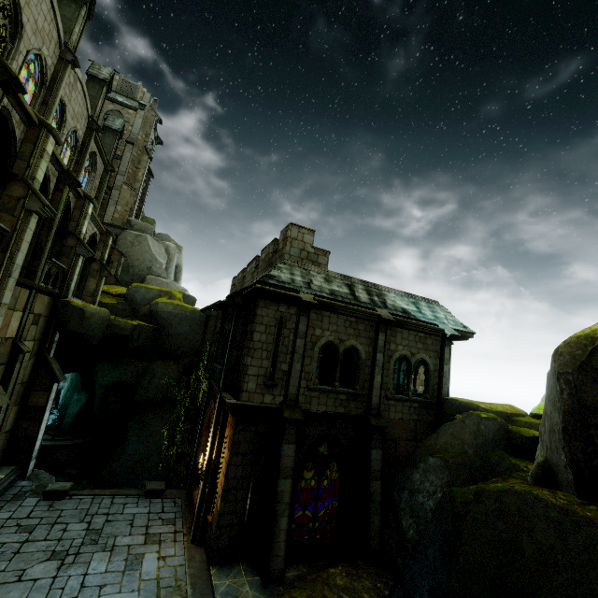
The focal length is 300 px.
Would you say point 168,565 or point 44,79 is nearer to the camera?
point 168,565

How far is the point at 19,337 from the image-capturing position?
41.3 ft

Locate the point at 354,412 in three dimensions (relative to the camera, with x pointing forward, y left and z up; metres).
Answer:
(12.26, -2.28, -4.65)

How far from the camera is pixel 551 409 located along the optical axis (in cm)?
599

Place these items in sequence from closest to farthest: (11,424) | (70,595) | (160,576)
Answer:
(70,595), (160,576), (11,424)

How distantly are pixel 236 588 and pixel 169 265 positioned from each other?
31.9 metres

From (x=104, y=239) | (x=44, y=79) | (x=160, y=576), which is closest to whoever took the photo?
(x=160, y=576)

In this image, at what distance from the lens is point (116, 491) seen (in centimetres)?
1409

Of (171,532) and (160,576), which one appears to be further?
(171,532)

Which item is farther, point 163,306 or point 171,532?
point 163,306

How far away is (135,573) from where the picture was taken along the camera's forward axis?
9.52m

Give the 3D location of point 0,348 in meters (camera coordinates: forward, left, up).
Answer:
(11.41, 11.39, -1.87)

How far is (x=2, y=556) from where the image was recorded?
936cm

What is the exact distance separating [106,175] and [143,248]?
710 centimetres

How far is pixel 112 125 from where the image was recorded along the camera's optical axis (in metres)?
28.1

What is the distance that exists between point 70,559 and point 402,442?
40.9ft

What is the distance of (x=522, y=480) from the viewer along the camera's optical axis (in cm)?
622

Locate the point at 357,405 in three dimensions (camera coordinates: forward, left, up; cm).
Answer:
(1234, -241, -438)

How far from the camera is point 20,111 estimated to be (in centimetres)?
988

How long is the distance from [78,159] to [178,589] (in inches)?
1017

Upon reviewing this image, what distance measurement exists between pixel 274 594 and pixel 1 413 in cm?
1232

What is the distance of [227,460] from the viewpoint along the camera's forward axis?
10.7 meters

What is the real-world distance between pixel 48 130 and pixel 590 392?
17.1m
